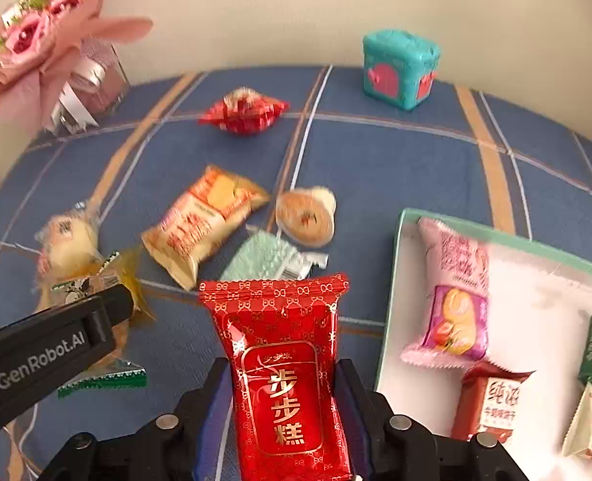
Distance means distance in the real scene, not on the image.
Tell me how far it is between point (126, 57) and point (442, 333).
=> about 65.6 cm
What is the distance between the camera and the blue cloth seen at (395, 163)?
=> about 26.9 cm
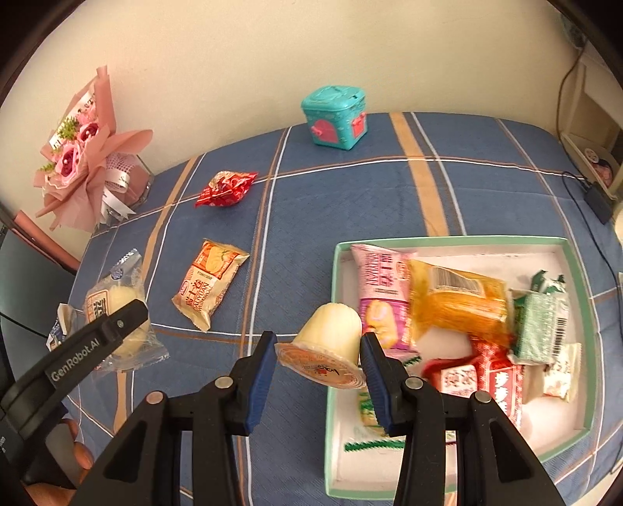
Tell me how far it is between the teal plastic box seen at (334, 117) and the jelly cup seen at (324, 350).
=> about 30.3 cm
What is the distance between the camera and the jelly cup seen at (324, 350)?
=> about 9.6 cm
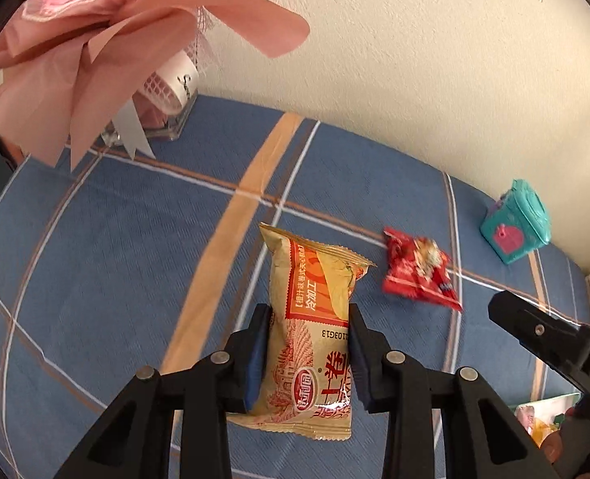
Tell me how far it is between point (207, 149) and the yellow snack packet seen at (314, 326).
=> about 22.6 cm
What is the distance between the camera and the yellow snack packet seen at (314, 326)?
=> about 9.0 cm
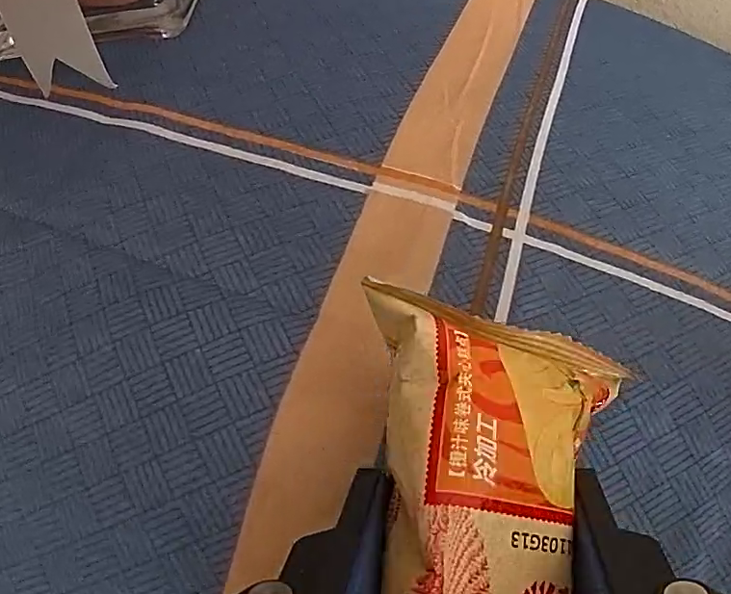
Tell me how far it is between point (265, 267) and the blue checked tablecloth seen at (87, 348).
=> about 5.4 cm
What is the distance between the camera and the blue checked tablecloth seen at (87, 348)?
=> about 14.7 cm
